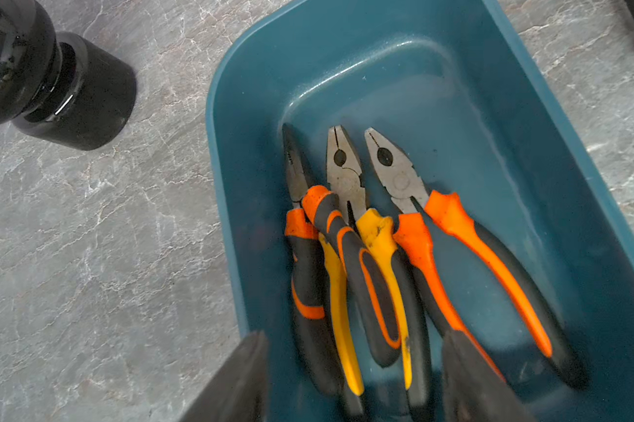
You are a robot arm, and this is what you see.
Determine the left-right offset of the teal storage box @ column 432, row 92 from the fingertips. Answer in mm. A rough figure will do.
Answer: right by 58
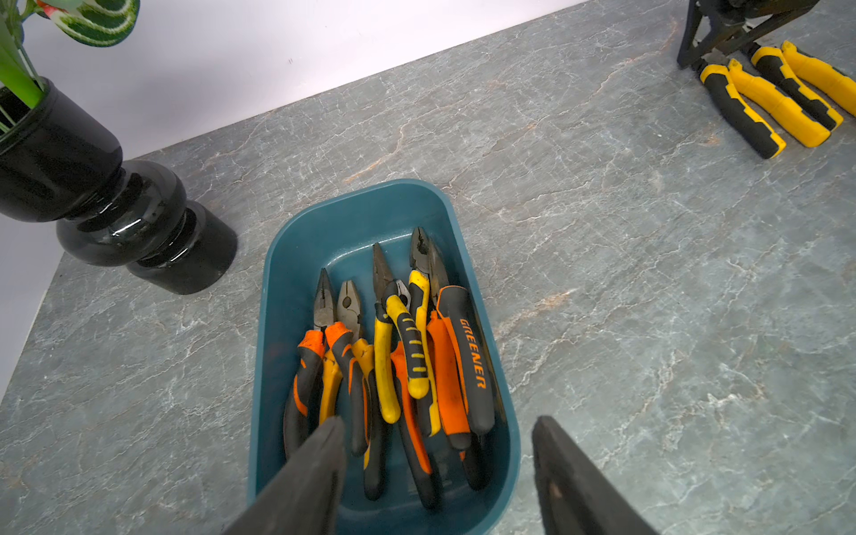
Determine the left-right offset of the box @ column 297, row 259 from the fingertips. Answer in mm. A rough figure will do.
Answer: left by 126
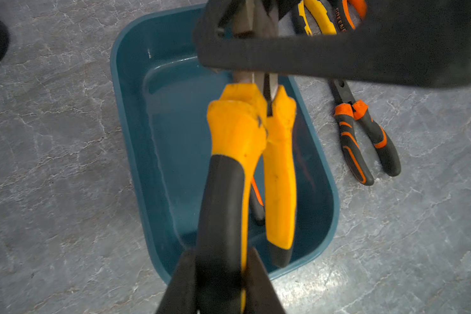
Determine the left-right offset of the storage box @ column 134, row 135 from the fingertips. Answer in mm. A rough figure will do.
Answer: left by 71
